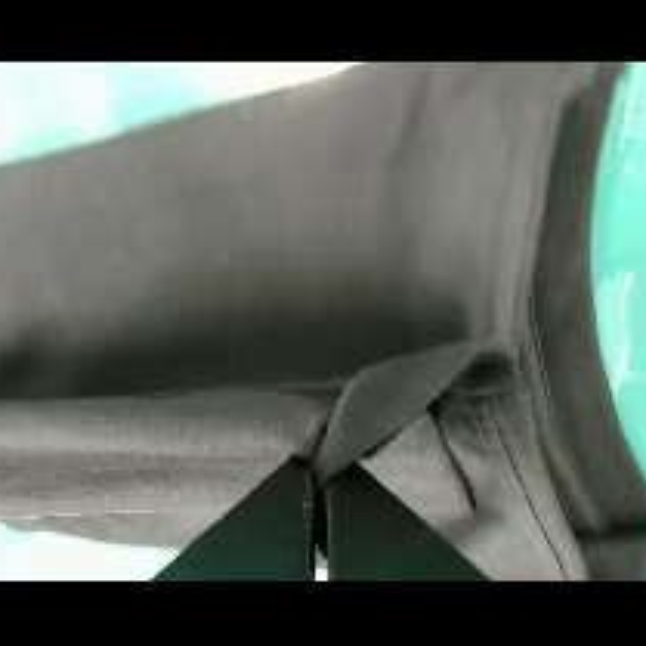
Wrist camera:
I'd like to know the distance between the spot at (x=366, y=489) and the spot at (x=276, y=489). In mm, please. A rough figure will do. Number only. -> 17
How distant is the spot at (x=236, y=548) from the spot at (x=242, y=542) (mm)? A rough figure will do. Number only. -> 2
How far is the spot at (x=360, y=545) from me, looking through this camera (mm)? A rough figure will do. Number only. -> 111
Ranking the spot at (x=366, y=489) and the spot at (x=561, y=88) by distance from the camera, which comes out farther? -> spot at (x=561, y=88)
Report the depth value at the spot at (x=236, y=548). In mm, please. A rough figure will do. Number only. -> 110
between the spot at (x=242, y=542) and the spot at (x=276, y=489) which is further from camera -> spot at (x=276, y=489)
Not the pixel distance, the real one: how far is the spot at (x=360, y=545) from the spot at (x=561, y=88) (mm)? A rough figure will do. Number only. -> 140
